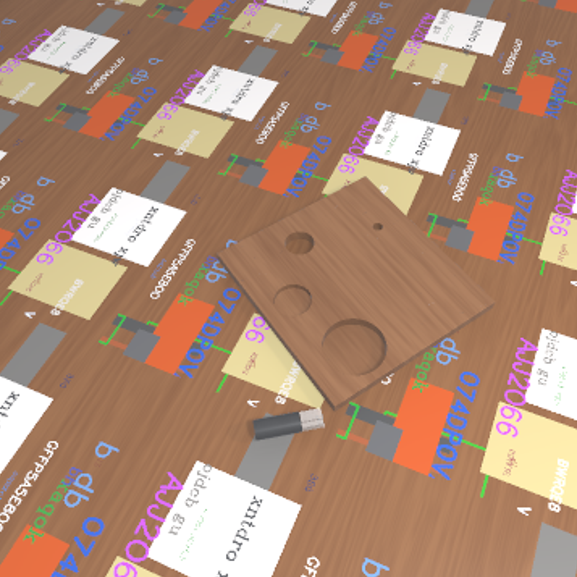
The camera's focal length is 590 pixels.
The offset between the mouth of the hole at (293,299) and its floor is 5 millimetres.
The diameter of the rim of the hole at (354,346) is 48 millimetres.
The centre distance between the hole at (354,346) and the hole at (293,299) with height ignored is 61 millimetres.
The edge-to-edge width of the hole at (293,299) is 29 millimetres.
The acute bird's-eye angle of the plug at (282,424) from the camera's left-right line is 10 deg.
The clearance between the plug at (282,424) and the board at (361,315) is 9 millimetres.
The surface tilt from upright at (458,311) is 90 deg.
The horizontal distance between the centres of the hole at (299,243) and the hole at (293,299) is 56 millimetres.
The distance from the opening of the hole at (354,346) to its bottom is 8 millimetres.
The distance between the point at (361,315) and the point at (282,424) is 104 millimetres.
